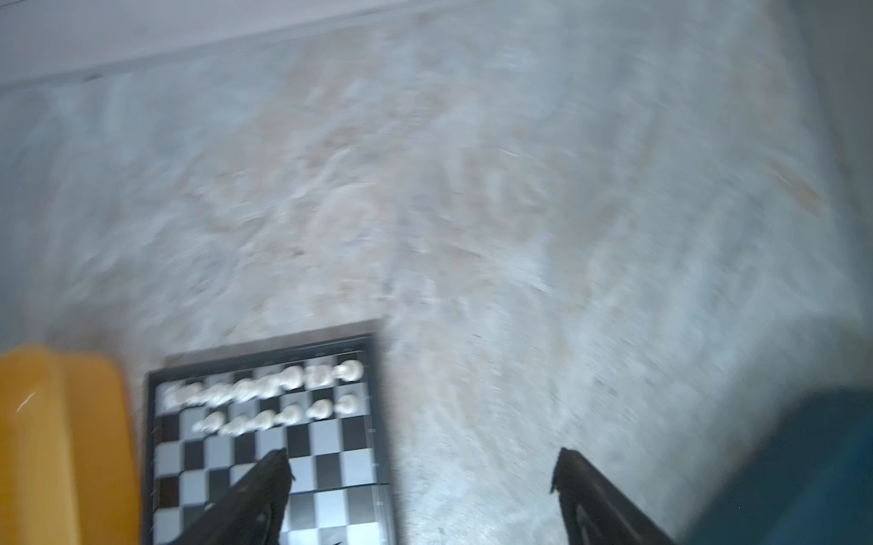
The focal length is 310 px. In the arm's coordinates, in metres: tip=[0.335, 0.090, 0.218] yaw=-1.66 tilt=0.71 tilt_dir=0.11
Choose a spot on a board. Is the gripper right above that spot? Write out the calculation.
Board: at (338, 509)
Spot straight below the gripper: (454, 399)
Error right in the picture ≈ -0.104 m
Error up in the picture ≈ -0.086 m
Picture right, in the arm's axes = (cos(yaw), sin(yaw)) = (cos(-1.66), sin(-1.66)) = (-0.089, -0.996)
Picture up, in the arm's axes = (-sin(yaw), cos(yaw)) = (0.996, -0.089)
Move = error right * picture right + error up * picture up = -0.104 * (-0.089, -0.996) + (-0.086) * (0.996, -0.089) = (-0.076, 0.111) m
Goal = tip + move = (0.335, 0.090) + (-0.076, 0.111) = (0.259, 0.201) m
Distance to move = sqrt((-0.076)^2 + 0.111^2) = 0.135 m
Lined up (within 0.02 m)? 0.135 >= 0.02, so no
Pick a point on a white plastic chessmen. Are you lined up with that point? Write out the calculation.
White plastic chessmen: at (350, 369)
Spot straight below the gripper: (454, 399)
Error right in the picture ≈ -0.095 m
Error up in the picture ≈ 0.027 m
Picture right, in the arm's axes = (cos(yaw), sin(yaw)) = (cos(-1.66), sin(-1.66)) = (-0.089, -0.996)
Picture up, in the arm's axes = (-sin(yaw), cos(yaw)) = (0.996, -0.089)
Move = error right * picture right + error up * picture up = -0.095 * (-0.089, -0.996) + 0.027 * (0.996, -0.089) = (0.035, 0.092) m
Goal = tip + move = (0.335, 0.090) + (0.035, 0.092) = (0.370, 0.182) m
Distance to move = sqrt(0.035^2 + 0.092^2) = 0.098 m
Lined up (within 0.02 m)? 0.098 >= 0.02, so no
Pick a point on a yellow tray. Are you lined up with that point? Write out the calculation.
Yellow tray: at (68, 468)
Spot straight below the gripper: (454, 399)
Error right in the picture ≈ -0.333 m
Error up in the picture ≈ -0.049 m
Picture right, in the arm's axes = (cos(yaw), sin(yaw)) = (cos(-1.66), sin(-1.66)) = (-0.089, -0.996)
Picture up, in the arm's axes = (-sin(yaw), cos(yaw)) = (0.996, -0.089)
Move = error right * picture right + error up * picture up = -0.333 * (-0.089, -0.996) + (-0.049) * (0.996, -0.089) = (-0.019, 0.336) m
Goal = tip + move = (0.335, 0.090) + (-0.019, 0.336) = (0.316, 0.426) m
Distance to move = sqrt((-0.019)^2 + 0.336^2) = 0.337 m
Lined up (within 0.02 m)? 0.337 >= 0.02, so no
